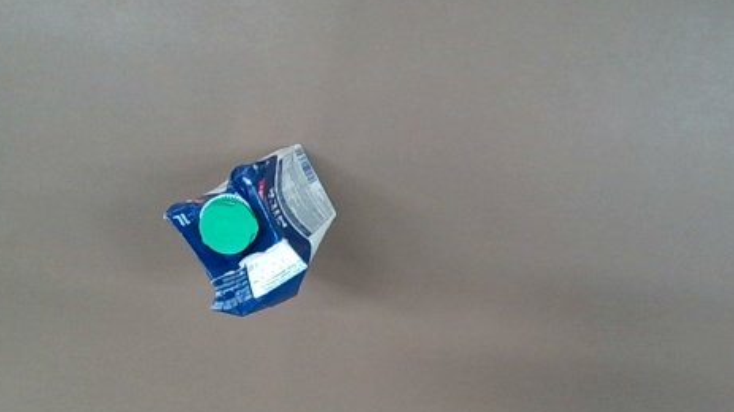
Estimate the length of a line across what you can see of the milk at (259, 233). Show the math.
Real size ~ 7.9 cm
Endpoints: (230, 175), (292, 297)
Size in the image = sqrt((292 - 230)**2 + (297 - 175)**2) = 137 px
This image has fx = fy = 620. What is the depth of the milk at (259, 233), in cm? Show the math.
Depth = focal length * real size / size in the image = 620 * 7.9 / 137 = 35.8 cm
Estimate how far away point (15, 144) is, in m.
0.532
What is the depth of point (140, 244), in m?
0.550
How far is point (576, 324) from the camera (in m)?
0.561
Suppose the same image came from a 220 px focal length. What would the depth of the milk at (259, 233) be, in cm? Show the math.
Depth = focal length * real size / size in the image = 220 * 7.9 / 137 = 12.7 cm
